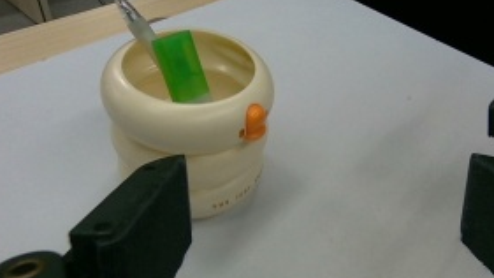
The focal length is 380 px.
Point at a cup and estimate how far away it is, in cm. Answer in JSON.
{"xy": [188, 127], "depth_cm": 20.2}
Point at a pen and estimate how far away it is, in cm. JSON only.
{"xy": [138, 25], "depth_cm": 22.5}
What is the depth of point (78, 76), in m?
0.351
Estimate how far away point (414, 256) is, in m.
0.278
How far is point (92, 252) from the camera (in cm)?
6.4
